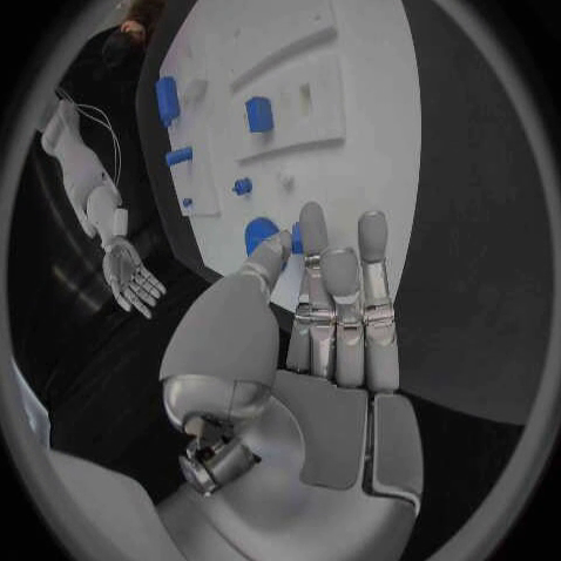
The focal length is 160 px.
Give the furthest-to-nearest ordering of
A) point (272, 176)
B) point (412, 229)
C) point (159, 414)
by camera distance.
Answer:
point (159, 414)
point (272, 176)
point (412, 229)

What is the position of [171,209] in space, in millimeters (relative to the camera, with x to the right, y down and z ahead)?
(-322, -168, 387)

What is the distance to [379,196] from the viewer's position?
0.095m

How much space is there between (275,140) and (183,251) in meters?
0.483

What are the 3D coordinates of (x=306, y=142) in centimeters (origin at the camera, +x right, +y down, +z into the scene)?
(2.0, -8.4, 10.2)

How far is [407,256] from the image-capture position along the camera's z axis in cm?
10.4

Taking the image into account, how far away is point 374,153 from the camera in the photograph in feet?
0.273

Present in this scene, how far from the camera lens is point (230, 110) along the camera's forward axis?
4.90 inches

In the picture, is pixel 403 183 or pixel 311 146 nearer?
pixel 403 183

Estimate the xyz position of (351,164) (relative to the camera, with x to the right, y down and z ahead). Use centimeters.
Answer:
(5.2, -6.8, 9.7)

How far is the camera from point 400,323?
0.425ft

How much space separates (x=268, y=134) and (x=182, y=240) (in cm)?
42.8

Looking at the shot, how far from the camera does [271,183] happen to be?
0.484 feet

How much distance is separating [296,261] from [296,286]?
3.0 cm

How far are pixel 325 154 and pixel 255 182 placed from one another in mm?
83

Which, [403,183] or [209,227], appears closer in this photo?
[403,183]

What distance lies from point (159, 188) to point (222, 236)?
1.283ft

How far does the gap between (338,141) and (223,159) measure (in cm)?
14.3

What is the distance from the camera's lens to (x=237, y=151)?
0.476 feet

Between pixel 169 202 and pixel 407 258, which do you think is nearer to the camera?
pixel 407 258

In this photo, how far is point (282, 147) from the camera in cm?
11.5

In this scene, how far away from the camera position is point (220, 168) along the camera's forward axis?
18.0 cm

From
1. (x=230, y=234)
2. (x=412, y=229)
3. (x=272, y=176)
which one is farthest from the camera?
(x=230, y=234)
